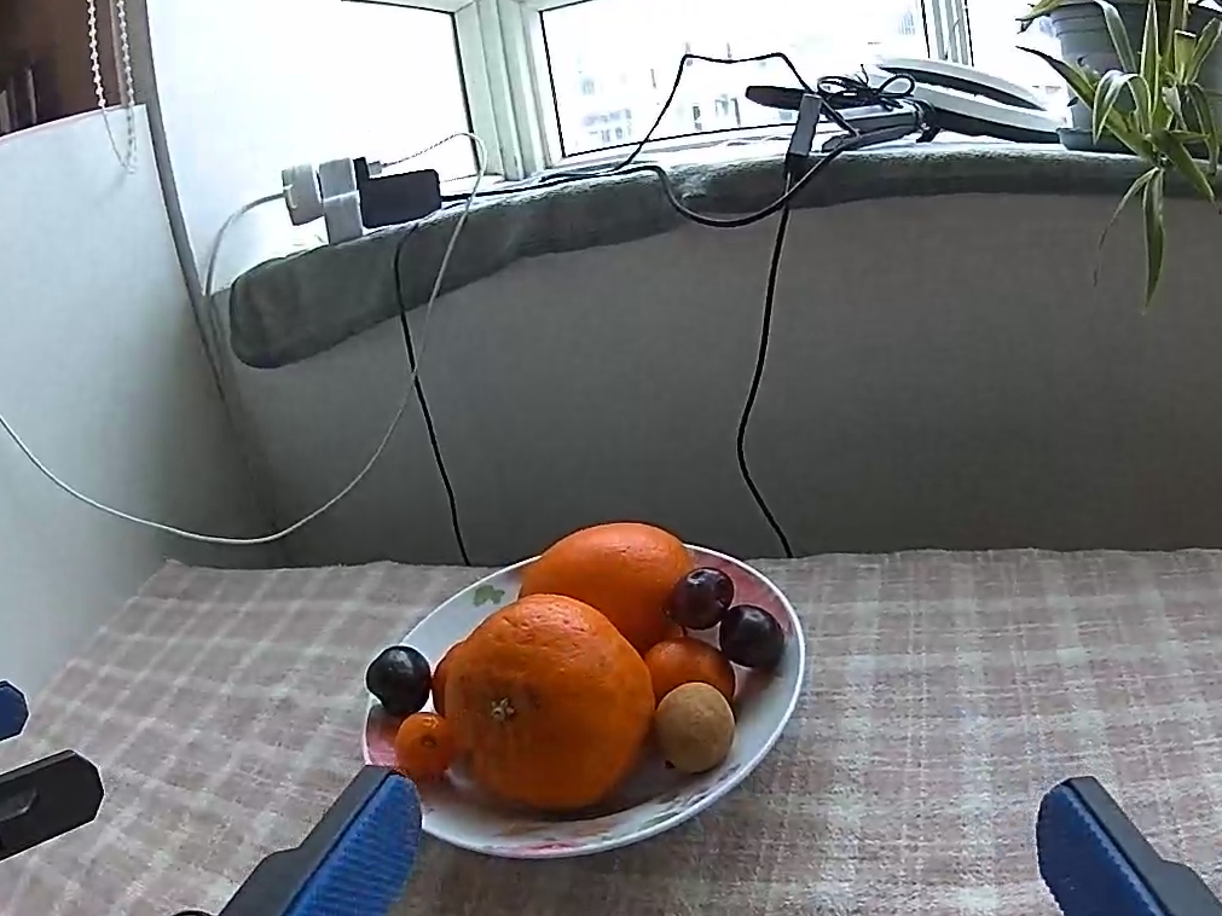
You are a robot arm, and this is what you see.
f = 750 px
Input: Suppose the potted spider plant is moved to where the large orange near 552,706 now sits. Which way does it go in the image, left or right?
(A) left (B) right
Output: A
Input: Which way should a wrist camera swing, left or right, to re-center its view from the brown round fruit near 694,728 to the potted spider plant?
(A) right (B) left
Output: A
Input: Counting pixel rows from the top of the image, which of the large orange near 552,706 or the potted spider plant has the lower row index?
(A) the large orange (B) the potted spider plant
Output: B
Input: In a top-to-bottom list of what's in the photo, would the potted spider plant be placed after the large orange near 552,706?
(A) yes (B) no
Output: B
